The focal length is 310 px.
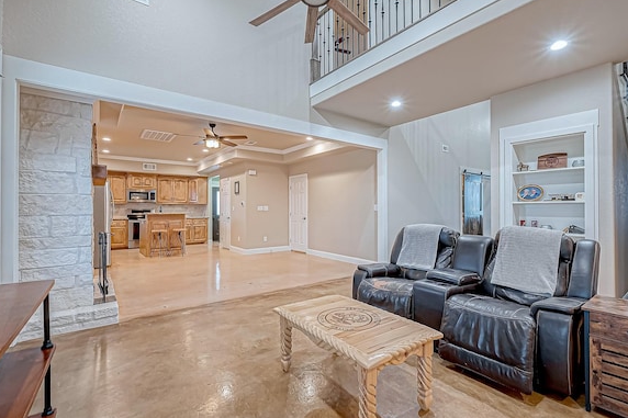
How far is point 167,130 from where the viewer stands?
5.68m

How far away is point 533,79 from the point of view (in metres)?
3.86

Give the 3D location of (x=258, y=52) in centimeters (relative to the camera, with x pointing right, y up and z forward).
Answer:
(-76, 213, 411)

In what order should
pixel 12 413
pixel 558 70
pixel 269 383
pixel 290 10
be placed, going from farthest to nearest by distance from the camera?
1. pixel 290 10
2. pixel 558 70
3. pixel 269 383
4. pixel 12 413

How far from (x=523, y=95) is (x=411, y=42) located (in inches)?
75.7

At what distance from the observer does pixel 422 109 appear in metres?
4.98

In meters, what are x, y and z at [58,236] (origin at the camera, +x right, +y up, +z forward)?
(-2.52, -0.27, 2.93)

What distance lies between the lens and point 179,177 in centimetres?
979

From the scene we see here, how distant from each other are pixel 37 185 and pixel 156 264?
3810mm

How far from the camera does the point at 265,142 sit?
689cm

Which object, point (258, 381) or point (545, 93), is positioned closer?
point (258, 381)

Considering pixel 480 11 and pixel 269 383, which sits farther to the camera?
pixel 480 11

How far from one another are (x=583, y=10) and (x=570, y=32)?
1.15 feet

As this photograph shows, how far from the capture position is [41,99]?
285cm

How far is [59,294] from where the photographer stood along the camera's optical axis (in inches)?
117

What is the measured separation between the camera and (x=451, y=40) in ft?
9.70

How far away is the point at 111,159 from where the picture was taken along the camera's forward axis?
8.39 m

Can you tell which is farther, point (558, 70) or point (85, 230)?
point (558, 70)

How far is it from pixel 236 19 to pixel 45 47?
6.98ft

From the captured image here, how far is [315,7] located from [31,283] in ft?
9.50

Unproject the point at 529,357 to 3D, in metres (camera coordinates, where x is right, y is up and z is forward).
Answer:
(1.34, -0.92, 1.95)

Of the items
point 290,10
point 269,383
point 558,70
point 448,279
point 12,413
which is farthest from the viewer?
point 290,10

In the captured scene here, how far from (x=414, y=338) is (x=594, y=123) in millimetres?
3516
